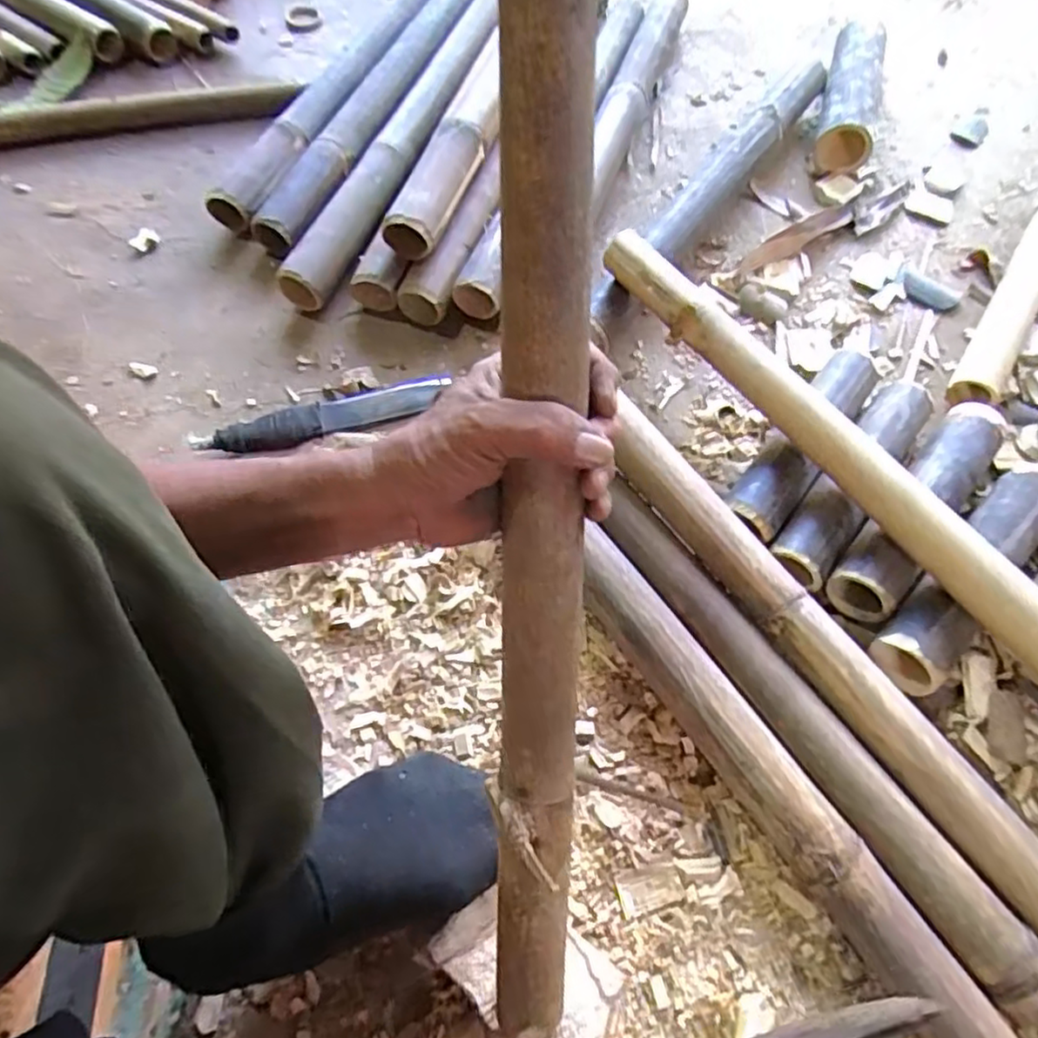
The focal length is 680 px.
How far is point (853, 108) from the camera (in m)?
0.919
